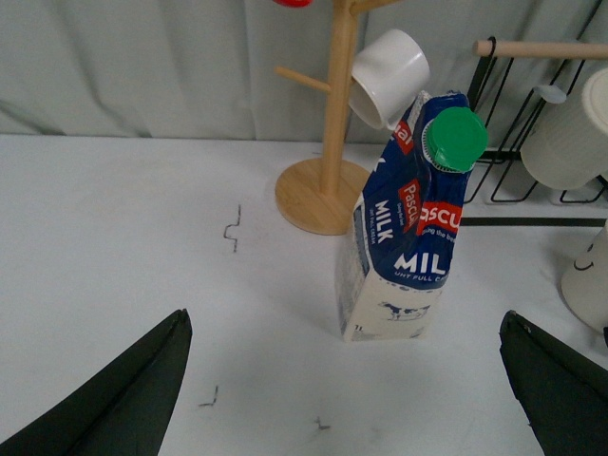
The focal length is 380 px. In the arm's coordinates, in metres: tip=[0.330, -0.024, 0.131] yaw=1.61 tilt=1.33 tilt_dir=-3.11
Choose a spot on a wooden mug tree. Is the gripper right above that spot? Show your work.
Wooden mug tree: pixel (317, 190)
Spot straight below the gripper: below the image
Gap right in the image ≈ 0.017 m
Gap up in the image ≈ 0.293 m
Image right, in the arm's axes = (cos(yaw), sin(yaw)) = (cos(1.61), sin(1.61)) = (-0.039, 0.999)
Image up, in the arm's axes = (-sin(yaw), cos(yaw)) = (-0.999, -0.039)
Move = gap right · image right + gap up · image up = 0.017 · (-0.039, 0.999) + 0.293 · (-0.999, -0.039) = (-0.293, 0.006) m
Goal = tip + move = (0.330, -0.024) + (-0.293, 0.006) = (0.037, -0.018) m
Distance to move = √((-0.293)² + 0.006²) = 0.293 m
Lined up (within 0.02 m)? 0.293 ≥ 0.02, so no
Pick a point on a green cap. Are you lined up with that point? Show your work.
Green cap: pixel (457, 135)
Spot straight below the gripper: below the image
Gap right in the image ≈ 0.066 m
Gap up in the image ≈ 0.106 m
Image right, in the arm's axes = (cos(yaw), sin(yaw)) = (cos(1.61), sin(1.61)) = (-0.039, 0.999)
Image up, in the arm's axes = (-sin(yaw), cos(yaw)) = (-0.999, -0.039)
Move = gap right · image right + gap up · image up = 0.066 · (-0.039, 0.999) + 0.106 · (-0.999, -0.039) = (-0.108, 0.062) m
Goal = tip + move = (0.330, -0.024) + (-0.108, 0.062) = (0.222, 0.038) m
Distance to move = √((-0.108)² + 0.062²) = 0.125 m
Lined up (within 0.02 m)? 0.125 ≥ 0.02, so no
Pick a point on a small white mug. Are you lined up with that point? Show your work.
Small white mug: pixel (391, 71)
Spot straight below the gripper: below the image
Gap right in the image ≈ 0.072 m
Gap up in the image ≈ 0.284 m
Image right, in the arm's axes = (cos(yaw), sin(yaw)) = (cos(1.61), sin(1.61)) = (-0.039, 0.999)
Image up, in the arm's axes = (-sin(yaw), cos(yaw)) = (-0.999, -0.039)
Move = gap right · image right + gap up · image up = 0.072 · (-0.039, 0.999) + 0.284 · (-0.999, -0.039) = (-0.287, 0.061) m
Goal = tip + move = (0.330, -0.024) + (-0.287, 0.061) = (0.043, 0.037) m
Distance to move = √((-0.287)² + 0.061²) = 0.293 m
Lined up (within 0.02 m)? 0.293 ≥ 0.02, so no
